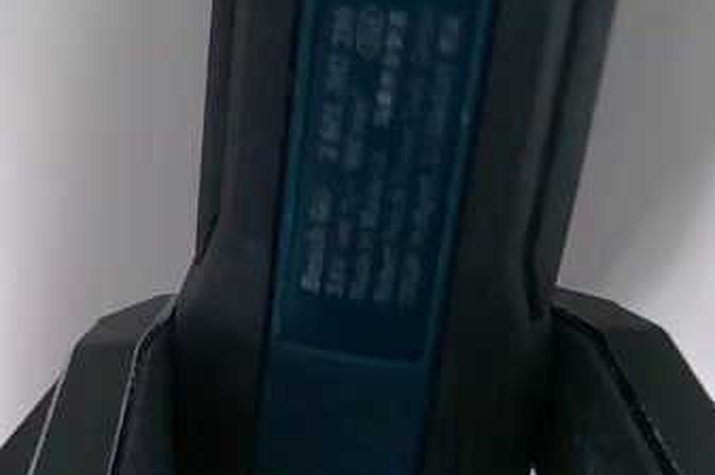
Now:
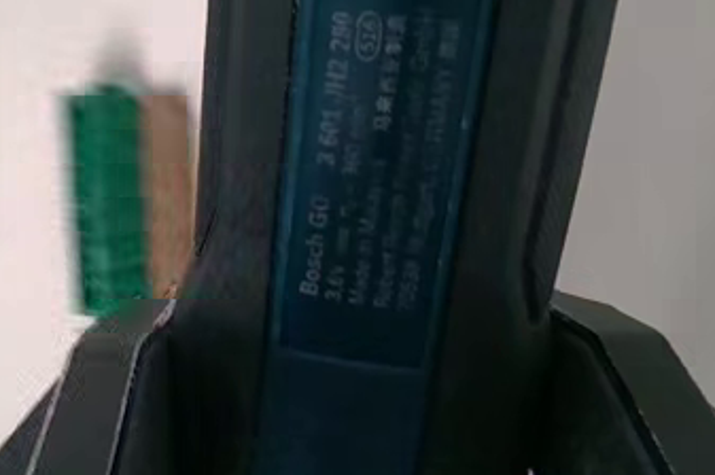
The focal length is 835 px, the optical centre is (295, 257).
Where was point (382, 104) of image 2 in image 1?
moved
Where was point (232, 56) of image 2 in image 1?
on the gripper
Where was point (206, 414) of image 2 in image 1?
on the gripper
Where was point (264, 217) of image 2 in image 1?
on the gripper
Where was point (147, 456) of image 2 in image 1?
on the gripper
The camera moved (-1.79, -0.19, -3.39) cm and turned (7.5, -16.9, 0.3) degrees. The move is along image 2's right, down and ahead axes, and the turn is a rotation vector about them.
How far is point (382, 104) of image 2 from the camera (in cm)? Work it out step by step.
In image 1: it moved, so can't triangulate
Estimated depth: about 6.3 cm
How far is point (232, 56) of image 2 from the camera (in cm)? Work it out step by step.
In image 1: it moves with the camera, so can't triangulate
Estimated depth: about 6.8 cm
